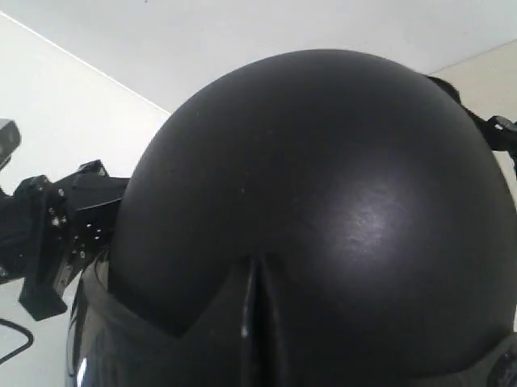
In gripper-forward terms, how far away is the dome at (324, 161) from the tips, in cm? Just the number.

0.5

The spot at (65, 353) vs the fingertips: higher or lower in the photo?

lower

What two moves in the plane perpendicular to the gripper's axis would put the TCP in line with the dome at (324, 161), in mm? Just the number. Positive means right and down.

(19, -37)

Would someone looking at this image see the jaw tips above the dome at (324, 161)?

no

